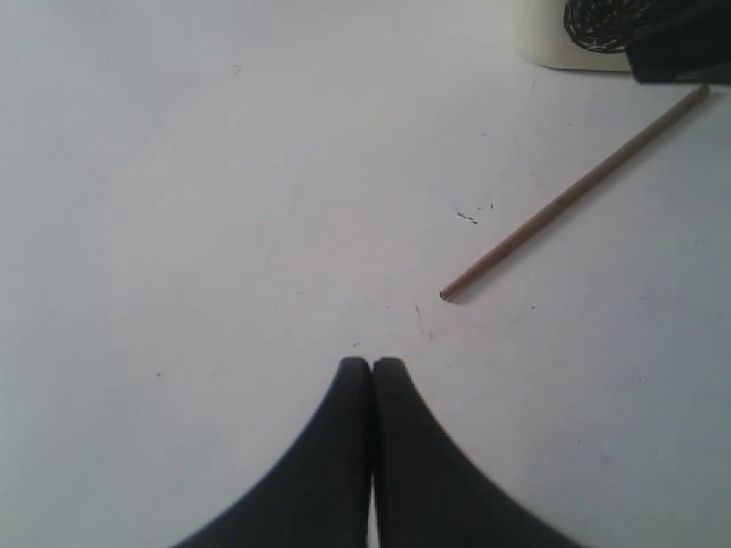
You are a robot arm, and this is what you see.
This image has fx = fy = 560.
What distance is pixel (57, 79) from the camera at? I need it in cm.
Roughly 53.1 cm

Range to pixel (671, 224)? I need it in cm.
Roughly 31.6 cm

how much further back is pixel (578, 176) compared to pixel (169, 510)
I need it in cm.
Roughly 11.9 cm

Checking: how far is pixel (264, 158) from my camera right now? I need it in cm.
Roughly 40.6 cm

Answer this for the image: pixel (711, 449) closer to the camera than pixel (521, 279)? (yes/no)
Yes

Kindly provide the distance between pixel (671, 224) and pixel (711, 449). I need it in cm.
Roughly 13.5 cm

